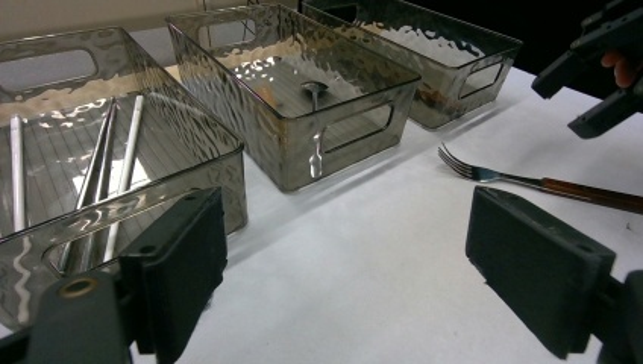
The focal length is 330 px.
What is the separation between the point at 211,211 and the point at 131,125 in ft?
1.000

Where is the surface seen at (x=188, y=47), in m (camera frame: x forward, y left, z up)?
(0.346, 0.140, 0.142)

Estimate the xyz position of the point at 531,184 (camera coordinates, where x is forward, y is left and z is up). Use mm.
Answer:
(314, -202, -2)

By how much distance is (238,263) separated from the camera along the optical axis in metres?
0.235

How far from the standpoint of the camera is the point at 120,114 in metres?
0.355

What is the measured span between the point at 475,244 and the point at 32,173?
349 mm

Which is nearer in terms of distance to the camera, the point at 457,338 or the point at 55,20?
the point at 457,338

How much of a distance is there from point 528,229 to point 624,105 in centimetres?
25.5

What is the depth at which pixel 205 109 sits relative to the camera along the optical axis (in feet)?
0.790

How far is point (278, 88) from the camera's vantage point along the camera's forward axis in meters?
0.425

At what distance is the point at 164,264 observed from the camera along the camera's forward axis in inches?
2.56

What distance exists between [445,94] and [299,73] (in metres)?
0.205

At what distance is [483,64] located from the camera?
1.174 ft

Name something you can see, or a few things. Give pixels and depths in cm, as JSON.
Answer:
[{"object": "fork", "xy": [531, 181], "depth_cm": 31.6}]

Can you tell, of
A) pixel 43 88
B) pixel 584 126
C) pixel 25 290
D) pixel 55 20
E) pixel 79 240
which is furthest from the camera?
pixel 55 20

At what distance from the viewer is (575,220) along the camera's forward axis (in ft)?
0.949

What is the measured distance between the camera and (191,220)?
0.258 ft

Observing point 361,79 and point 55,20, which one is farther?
point 55,20
